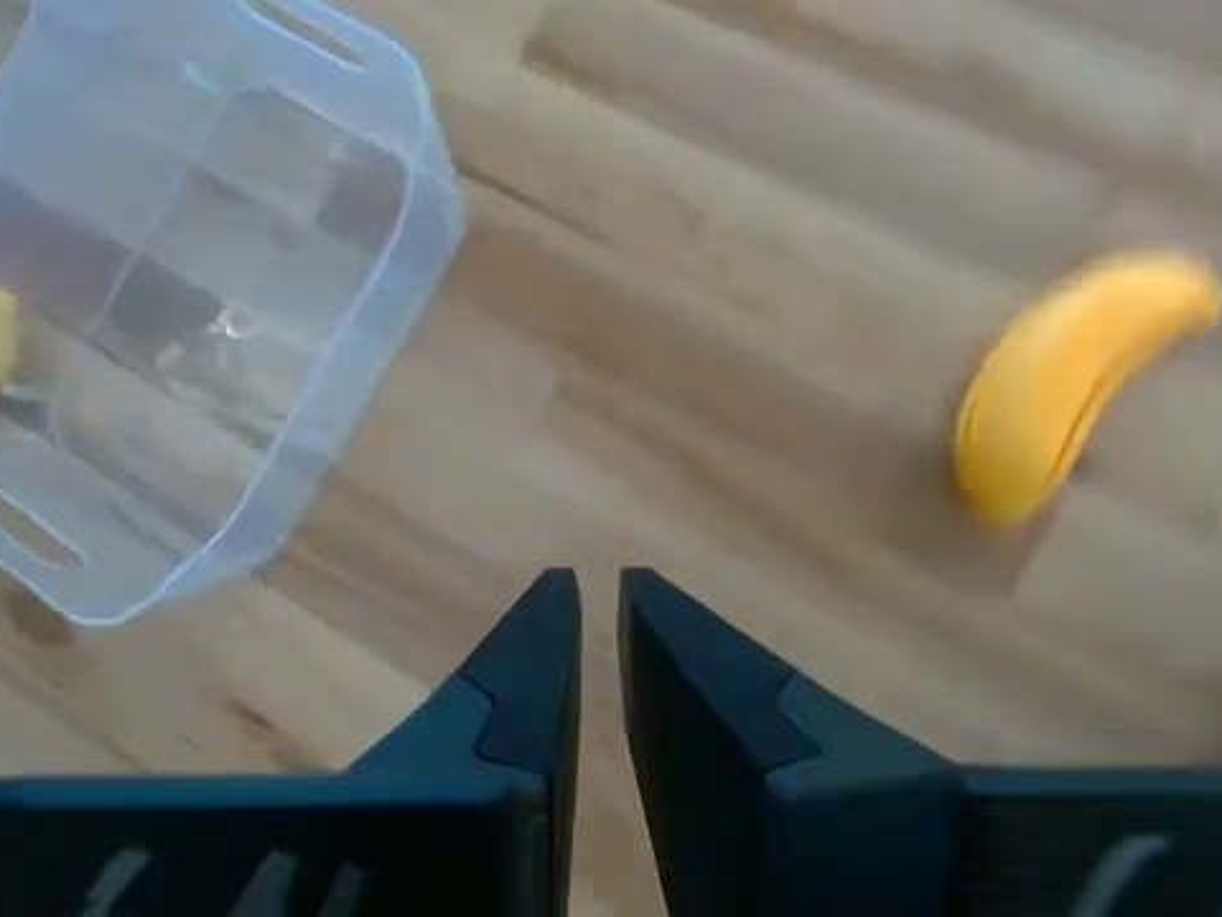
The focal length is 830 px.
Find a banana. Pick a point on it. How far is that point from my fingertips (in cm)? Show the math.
Where the fingertips would meet: pixel (601, 604), depth ~ 10.9 cm
Banana: pixel (1141, 301), depth ~ 25.7 cm
Forward = object depth - fingertip depth = 25.7 - 10.9 = 14.8 cm
Right of the fingertips ~ 18.4 cm
Down from the fingertips ~ -6.9 cm
Distance = sqrt(forward**2 + right**2 + down**2) = sqrt(14.8**2 + 18.4**2 + (-6.9)**2) = 24.6 cm
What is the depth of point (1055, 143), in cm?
28.4
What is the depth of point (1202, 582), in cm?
26.6
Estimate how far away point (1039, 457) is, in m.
0.255
